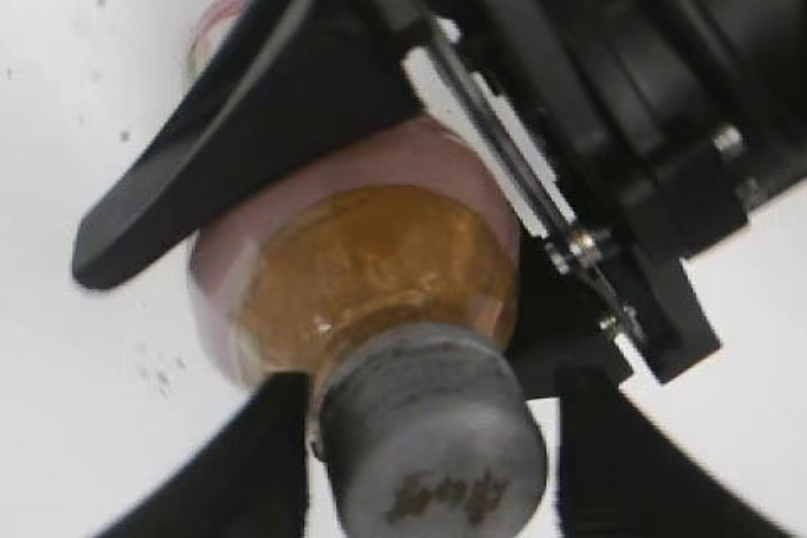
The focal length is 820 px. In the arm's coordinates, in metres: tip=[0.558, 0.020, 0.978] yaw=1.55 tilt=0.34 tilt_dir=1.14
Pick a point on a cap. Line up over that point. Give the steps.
Cap: pixel (429, 456)
Going straight down, the gripper lands at: (438, 437)
Gap right in the image ≈ -0.005 m
Gap up in the image ≈ 0.009 m, ignoring height (the point only appears below the landing spot because of the viewpoint)
Image right, in the arm's axes = (cos(yaw), sin(yaw)) = (cos(1.55), sin(1.55)) = (0.021, 1.000)
Image up, in the arm's axes = (-sin(yaw), cos(yaw)) = (-1.000, 0.021)
Move = gap right × image right + gap up × image up = -0.005 × (0.021, 1.000) + 0.009 × (-1.000, 0.021) = (-0.009, -0.005) m
Target = tip + move = (0.558, 0.020) + (-0.009, -0.005) = (0.549, 0.015) m
Length of the move = √((-0.009)² + (-0.005)²) = 0.010 m
Lined up to begin with (within 0.02 m)? 0.010 < 0.02, so yes
